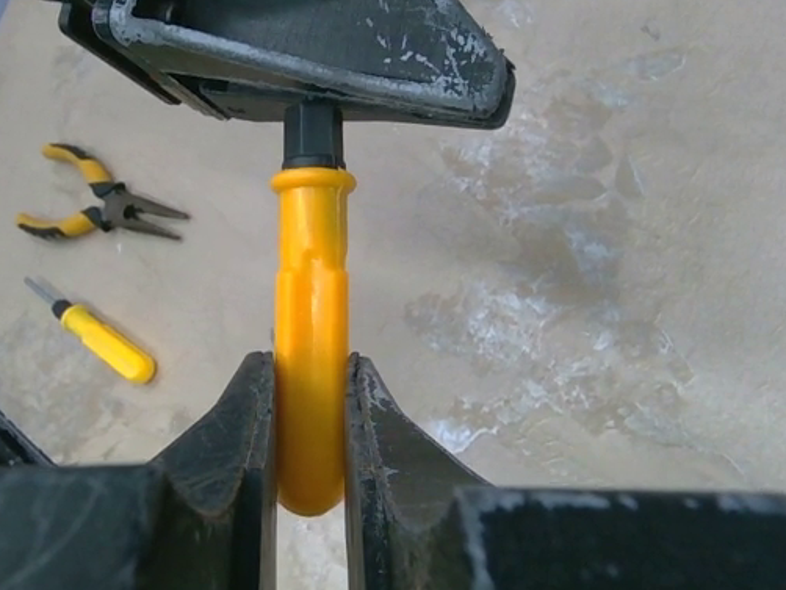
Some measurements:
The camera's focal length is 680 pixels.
Side offset from my fingertips to the yellow screwdriver at (110, 346)?
A) right: 5.0 inches B) left: 5.0 inches
=> B)
Estimate depth: the yellow screwdriver at (110, 346).
A) 16.2 inches B) 31.5 inches
=> A)
Along the approach direction, how far must the gripper still advance to reach the small yellow tool handle at (313, 190)?
A) 1.9 inches B) 2.7 inches C) 0.9 inches D) 1.3 inches
=> C)
